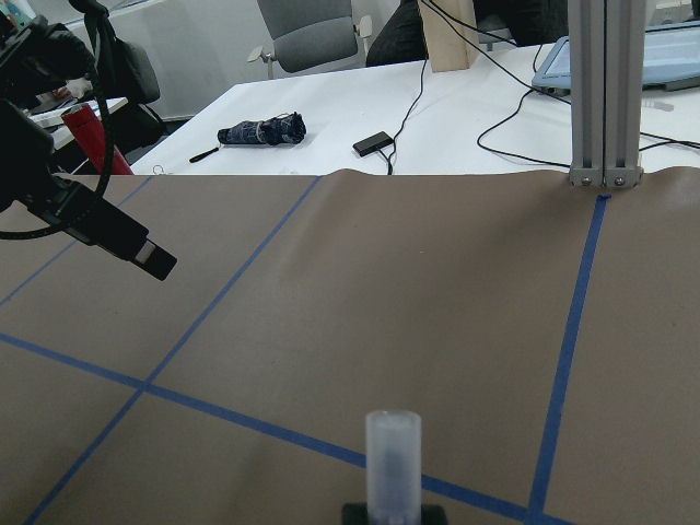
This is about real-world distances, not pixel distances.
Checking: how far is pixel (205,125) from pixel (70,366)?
Close to 100.1 cm.
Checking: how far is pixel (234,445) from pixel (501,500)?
Close to 23.0 cm.
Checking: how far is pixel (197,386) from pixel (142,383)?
Close to 7.3 cm.
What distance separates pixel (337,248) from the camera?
That's 62.6 cm.
